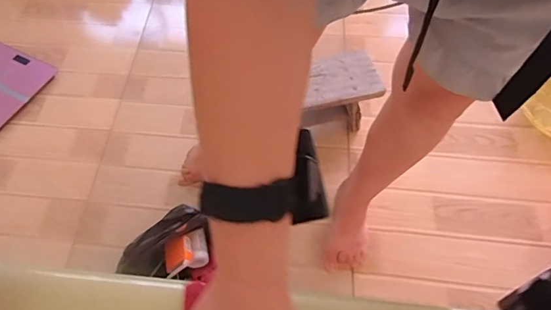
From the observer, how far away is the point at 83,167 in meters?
1.04

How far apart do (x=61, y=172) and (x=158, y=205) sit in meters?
0.26

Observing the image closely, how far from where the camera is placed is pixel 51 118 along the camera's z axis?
1.11m

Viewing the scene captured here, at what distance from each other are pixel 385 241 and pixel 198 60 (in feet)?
2.68

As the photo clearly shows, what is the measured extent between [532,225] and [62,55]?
127.8 cm

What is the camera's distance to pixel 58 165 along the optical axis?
41.09 inches

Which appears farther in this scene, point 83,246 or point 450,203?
point 450,203

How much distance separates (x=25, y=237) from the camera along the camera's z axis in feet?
3.07

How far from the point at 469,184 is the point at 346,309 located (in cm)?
80.6

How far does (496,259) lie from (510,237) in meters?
0.06

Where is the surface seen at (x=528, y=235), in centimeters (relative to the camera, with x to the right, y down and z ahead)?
(53.7, 16.9, 104.2)

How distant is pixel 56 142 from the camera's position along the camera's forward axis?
3.532ft

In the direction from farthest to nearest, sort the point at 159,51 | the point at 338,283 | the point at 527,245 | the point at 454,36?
the point at 159,51
the point at 527,245
the point at 338,283
the point at 454,36

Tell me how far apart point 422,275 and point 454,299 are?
7.1 cm

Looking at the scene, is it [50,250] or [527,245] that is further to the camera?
[527,245]

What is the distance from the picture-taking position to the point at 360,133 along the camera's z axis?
1123 millimetres

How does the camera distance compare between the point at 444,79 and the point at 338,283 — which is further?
the point at 338,283

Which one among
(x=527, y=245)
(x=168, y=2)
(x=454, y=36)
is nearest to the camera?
(x=454, y=36)

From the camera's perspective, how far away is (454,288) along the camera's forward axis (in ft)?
3.19

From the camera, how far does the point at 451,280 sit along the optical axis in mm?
982

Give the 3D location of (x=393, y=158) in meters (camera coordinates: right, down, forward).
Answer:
(0.198, 0.005, 0.797)

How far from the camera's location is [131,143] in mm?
1084

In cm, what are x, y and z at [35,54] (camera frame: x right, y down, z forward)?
(-70.5, -29.5, 122.9)
